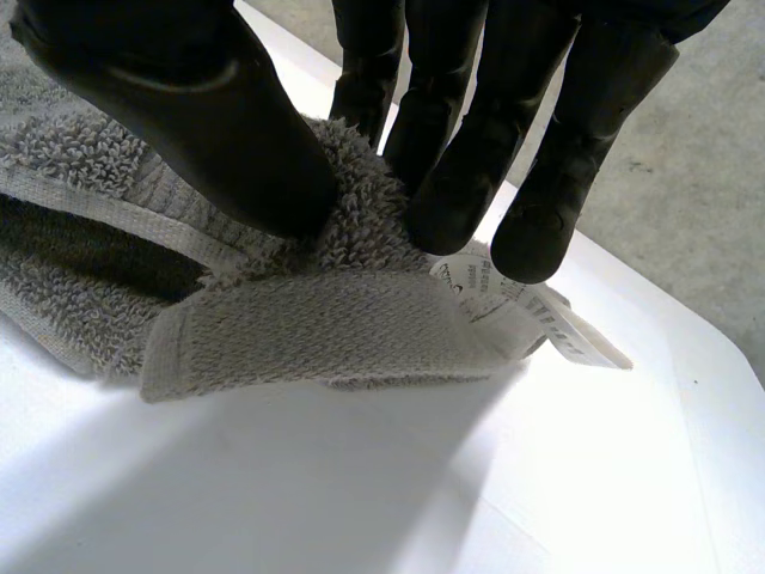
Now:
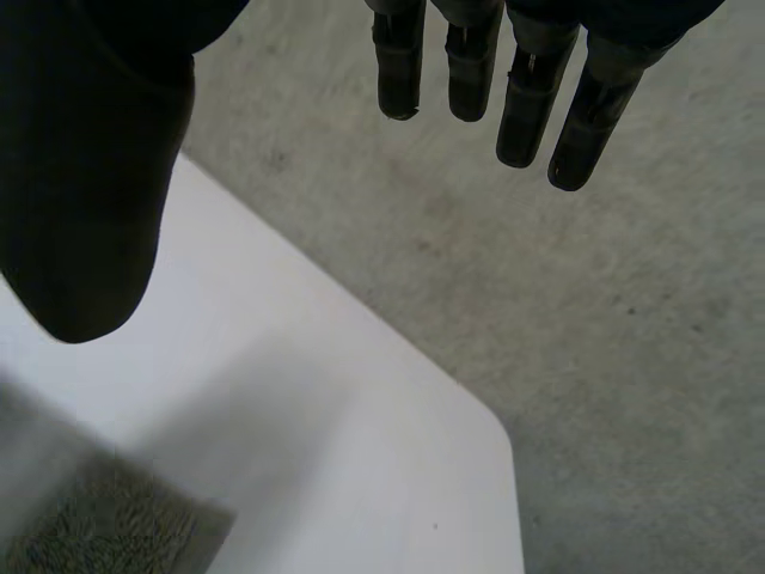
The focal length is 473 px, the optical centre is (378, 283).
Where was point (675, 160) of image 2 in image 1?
out of view
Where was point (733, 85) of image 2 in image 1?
out of view
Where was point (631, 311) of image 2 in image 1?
out of view
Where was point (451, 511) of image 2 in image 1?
[706, 377]
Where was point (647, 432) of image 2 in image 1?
out of view
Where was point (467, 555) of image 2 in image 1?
[733, 409]
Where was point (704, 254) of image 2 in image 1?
out of view
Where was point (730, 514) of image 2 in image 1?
out of view
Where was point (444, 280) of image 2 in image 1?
[657, 195]
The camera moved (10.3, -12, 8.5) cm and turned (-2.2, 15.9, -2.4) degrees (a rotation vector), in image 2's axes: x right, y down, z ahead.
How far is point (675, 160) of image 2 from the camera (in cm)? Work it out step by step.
Match in image 1: out of view, so can't triangulate
Depth ≈ 48.3 cm
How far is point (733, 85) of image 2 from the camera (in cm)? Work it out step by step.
Match in image 1: out of view, so can't triangulate
Depth ≈ 45.1 cm
